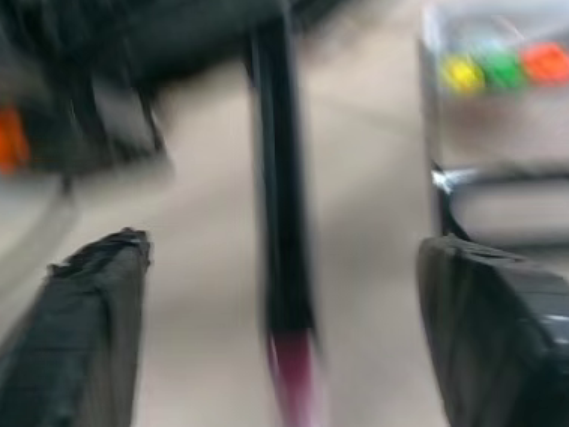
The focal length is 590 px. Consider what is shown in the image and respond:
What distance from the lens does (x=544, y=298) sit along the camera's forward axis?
0.241 feet

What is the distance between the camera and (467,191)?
0.831 ft

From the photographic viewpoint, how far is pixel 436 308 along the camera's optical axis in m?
0.094

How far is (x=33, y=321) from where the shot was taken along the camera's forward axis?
0.213ft

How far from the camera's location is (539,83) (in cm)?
24.9

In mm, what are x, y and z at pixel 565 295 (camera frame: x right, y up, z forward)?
(34, -10, 75)

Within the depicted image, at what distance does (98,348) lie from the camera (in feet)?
0.211

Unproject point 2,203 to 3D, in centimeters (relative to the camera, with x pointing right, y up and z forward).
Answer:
(-7.8, 0.3, 15.6)

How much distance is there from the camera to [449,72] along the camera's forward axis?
10.11 inches

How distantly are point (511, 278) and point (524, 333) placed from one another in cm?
1.0

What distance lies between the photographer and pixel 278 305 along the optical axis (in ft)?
0.405

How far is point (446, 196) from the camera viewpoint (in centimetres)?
25.1

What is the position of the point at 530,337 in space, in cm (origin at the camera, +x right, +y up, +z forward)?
(2.7, -1.4, 6.8)

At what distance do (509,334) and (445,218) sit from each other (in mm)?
173
